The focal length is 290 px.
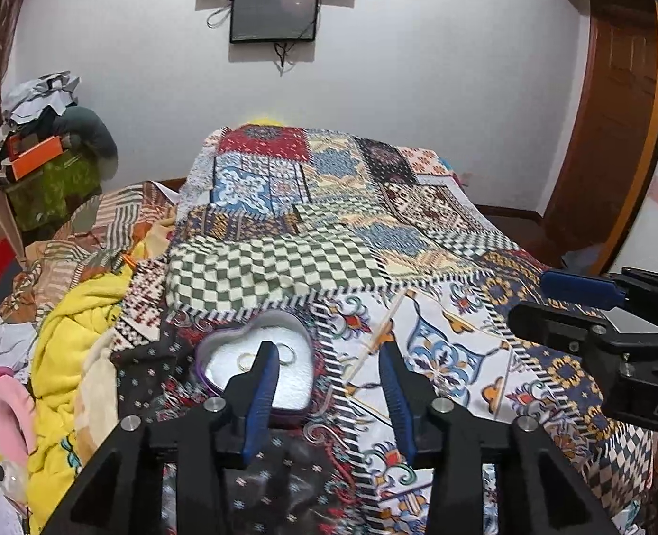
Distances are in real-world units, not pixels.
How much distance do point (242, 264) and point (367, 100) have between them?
4.466 feet

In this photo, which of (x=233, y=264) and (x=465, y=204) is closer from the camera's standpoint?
(x=233, y=264)

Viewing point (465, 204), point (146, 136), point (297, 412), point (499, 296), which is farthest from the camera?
point (146, 136)

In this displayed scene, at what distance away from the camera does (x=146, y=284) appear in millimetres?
318

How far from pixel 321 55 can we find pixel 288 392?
4.815 feet

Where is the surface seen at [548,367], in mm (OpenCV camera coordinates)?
(225, 100, 222)

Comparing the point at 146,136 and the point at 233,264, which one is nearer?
the point at 233,264

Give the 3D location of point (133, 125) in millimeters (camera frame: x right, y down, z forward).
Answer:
(-1037, -763, 1155)

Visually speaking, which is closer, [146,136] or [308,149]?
[308,149]

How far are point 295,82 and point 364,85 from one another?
0.353 metres

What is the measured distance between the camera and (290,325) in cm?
25.5

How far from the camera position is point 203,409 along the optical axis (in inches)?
2.81

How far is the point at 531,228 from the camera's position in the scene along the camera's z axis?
72.95 inches

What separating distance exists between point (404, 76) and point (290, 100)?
24.13 inches

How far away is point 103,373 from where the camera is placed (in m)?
0.226

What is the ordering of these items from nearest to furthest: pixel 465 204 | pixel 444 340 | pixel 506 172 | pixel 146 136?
1. pixel 444 340
2. pixel 465 204
3. pixel 146 136
4. pixel 506 172

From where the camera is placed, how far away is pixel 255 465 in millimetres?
173

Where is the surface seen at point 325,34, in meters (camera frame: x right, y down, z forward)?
(-0.018, -1.122, 1.074)

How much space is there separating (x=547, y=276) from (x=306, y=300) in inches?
8.78

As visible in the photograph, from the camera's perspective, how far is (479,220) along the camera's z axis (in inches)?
25.68

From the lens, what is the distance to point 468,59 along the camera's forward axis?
119.3 cm

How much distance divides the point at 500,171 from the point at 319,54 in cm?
142.2

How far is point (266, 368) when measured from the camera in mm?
100
